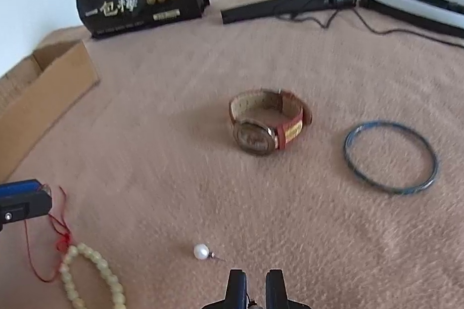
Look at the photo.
Width of the red-strapped watch greater than 30mm?
(A) No
(B) Yes
B
What is the depth value of the red-strapped watch?
(A) 399mm
(B) 208mm
B
